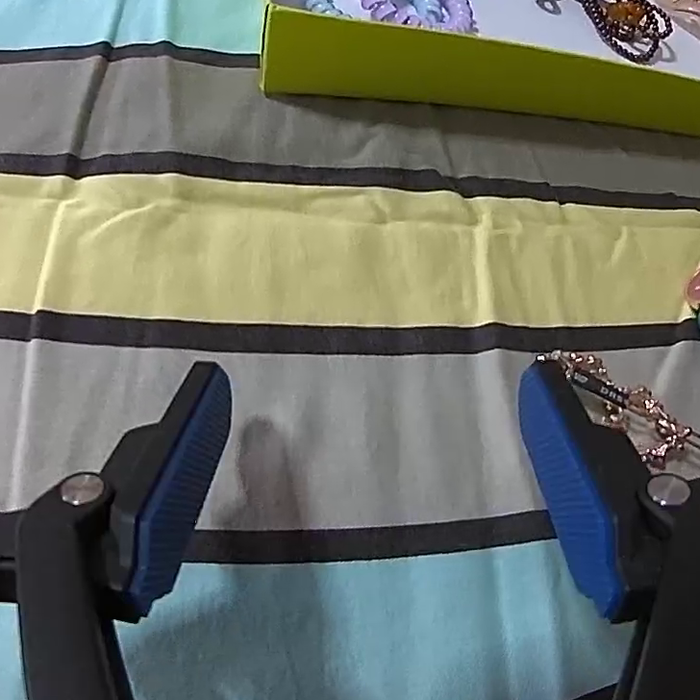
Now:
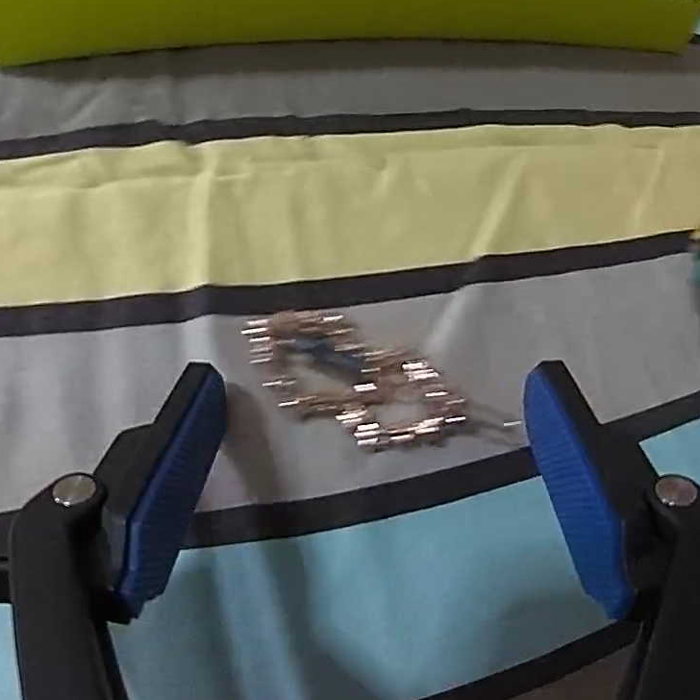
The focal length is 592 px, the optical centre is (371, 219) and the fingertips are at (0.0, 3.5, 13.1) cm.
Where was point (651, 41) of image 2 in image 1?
out of view
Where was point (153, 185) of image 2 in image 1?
[438, 229]
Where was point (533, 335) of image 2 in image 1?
out of view
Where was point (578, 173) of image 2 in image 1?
out of view
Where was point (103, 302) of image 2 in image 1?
[401, 330]
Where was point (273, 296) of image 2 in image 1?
[545, 337]
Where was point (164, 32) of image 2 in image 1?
[425, 87]
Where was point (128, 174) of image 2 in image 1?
[413, 216]
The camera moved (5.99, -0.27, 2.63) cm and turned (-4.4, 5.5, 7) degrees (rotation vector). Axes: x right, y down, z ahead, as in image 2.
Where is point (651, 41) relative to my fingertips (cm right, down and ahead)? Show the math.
In image 1: out of view, so can't triangulate
Depth ≈ 22.4 cm
Right of the camera ≈ 11.9 cm
Down from the camera ≈ -7.6 cm
Offset = (right, down, depth) − fingertips = (11.9, -7.6, 22.4) − (0.0, 3.5, 13.1) = (11.9, -11.1, 9.3) cm
Between the fingers? no
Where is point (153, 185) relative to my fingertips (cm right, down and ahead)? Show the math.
In image 1: (438, 229)
Lens distortion: small
With the camera's turn undone = (438, 229) rotated by (4.4, -5.5, -7) degrees = (379, 179)
Parallax in x = 379 − 153 = 226 px
Pixels from centre = 379 − 371 = 8 px
Depth = (focal length × move right − pixels from centre × move ahead) ÷ parallax = (592 × 5.99 − 8 × 2.63) ÷ 226 = (3546.08 − 21.04) ÷ 226 = 3525.04 ÷ 226 = 15.6 cm
Right of the camera ≈ -6.0 cm
Down from the camera ≈ -0.9 cm
Offset = (right, down, depth) − fingertips = (-6.0, -0.9, 15.6) − (0.0, 3.5, 13.1) = (-6.0, -4.4, 2.5) cm
Between the fingers? no
